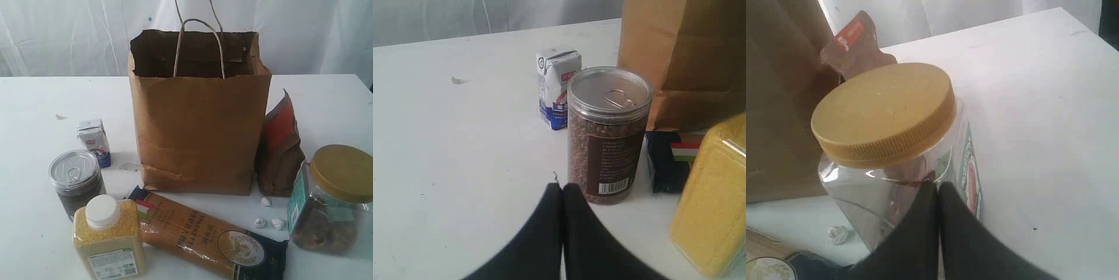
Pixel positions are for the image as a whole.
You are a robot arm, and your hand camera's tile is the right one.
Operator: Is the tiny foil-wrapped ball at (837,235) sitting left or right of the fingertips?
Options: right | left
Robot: left
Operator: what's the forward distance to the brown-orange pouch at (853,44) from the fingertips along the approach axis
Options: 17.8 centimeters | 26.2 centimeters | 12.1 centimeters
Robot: 17.8 centimeters
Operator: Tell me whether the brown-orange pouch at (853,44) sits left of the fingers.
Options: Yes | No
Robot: Yes
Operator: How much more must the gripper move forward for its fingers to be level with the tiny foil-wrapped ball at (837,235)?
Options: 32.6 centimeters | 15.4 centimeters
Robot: 15.4 centimeters
